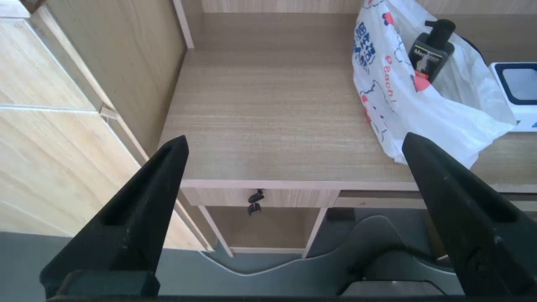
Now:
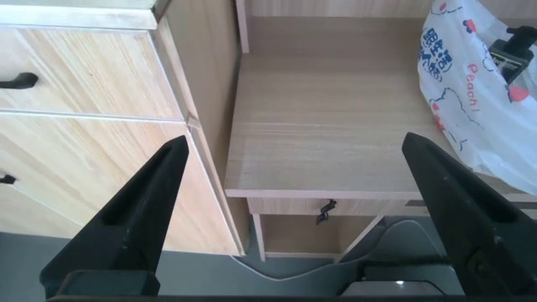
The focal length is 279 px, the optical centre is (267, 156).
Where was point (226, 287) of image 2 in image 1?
[194, 282]
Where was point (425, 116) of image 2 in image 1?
[358, 108]
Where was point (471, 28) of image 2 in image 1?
[388, 20]
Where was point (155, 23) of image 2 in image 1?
[27, 12]
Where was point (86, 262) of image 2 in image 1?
on the gripper
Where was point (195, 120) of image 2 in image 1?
[111, 110]
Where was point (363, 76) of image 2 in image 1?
[303, 70]
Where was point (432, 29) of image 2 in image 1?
[362, 23]
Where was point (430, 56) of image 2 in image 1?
[360, 49]
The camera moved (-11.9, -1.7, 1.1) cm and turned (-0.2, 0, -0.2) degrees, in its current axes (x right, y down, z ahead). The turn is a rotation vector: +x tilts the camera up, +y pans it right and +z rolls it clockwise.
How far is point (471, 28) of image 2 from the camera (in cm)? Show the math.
In image 1: (388, 20)
Lens distortion: small
With the camera's turn undone = (388, 20) rotated by (0.2, 0, 0.2) degrees = (389, 19)
Disparity in x = 389 - 471 = -82 px
Pixels from centre = 389 - 267 = 122 px
Depth = (focal length * move right - pixels from centre * move ahead) / disparity = (279 * (-11.9) - 122 * 1.1) / (-82) = (-3320.1 - 134.2) / (-82) = -3454.3 / (-82) = 42.1 cm
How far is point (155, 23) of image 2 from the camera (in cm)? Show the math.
In image 1: (27, 12)
Lens distortion: small
With the camera's turn undone = (27, 12) rotated by (0.2, 0, 0.2) degrees = (27, 10)
Disparity in x = 27 - 155 = -128 px
Pixels from centre = 27 - 267 = -240 px
Depth = (focal length * move right - pixels from centre * move ahead) / disparity = (279 * (-11.9) - (-240) * 1.1) / (-128) = (-3320.1 - (-264)) / (-128) = -3056.1 / (-128) = 23.9 cm
